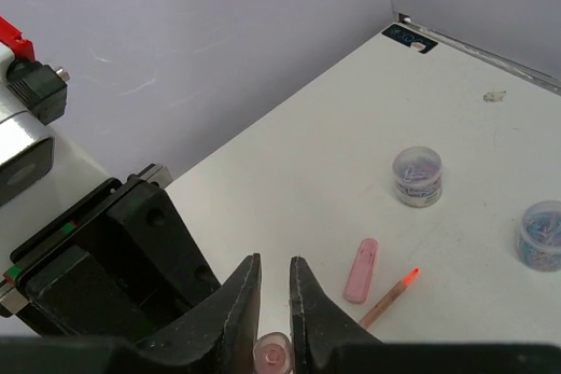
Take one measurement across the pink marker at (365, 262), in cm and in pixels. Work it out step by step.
True span ≈ 8.5 cm
Edges: (352, 302), (373, 239)
Span in pixels = √((373 - 352)² + (302 - 239)²) = 66 px
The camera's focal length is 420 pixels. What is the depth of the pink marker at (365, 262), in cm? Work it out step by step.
Distance = focal length × true span / span in pixels = 420 × 8.5 / 66 = 54.1 cm
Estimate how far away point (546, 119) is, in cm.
56.1
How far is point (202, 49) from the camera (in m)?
0.652
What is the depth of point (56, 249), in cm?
15.1
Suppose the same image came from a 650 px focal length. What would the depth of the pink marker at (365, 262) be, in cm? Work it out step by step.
Distance = focal length × true span / span in pixels = 650 × 8.5 / 66 = 83.7 cm
